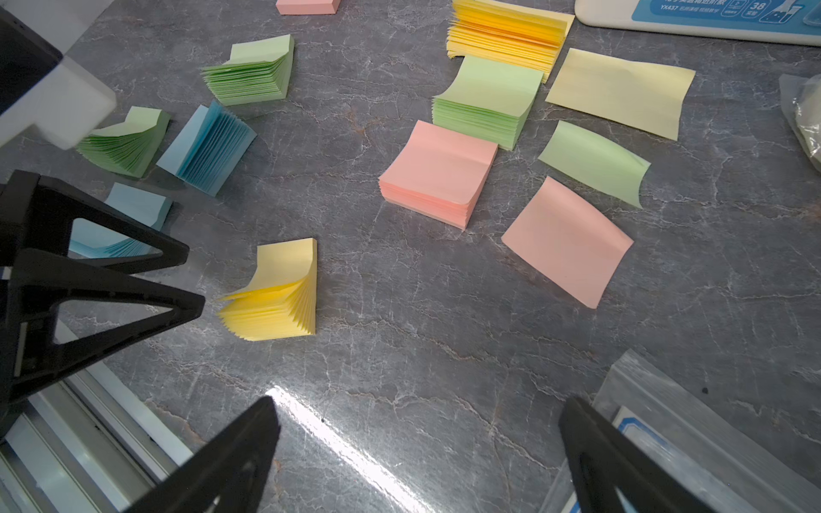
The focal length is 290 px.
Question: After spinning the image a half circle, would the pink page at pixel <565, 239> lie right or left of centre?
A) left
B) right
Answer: A)

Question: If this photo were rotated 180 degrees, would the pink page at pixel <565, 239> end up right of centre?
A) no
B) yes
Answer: A)

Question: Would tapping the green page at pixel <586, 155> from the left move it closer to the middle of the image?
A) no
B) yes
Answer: A)

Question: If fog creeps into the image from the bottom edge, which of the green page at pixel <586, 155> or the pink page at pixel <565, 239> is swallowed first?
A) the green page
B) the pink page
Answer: B)

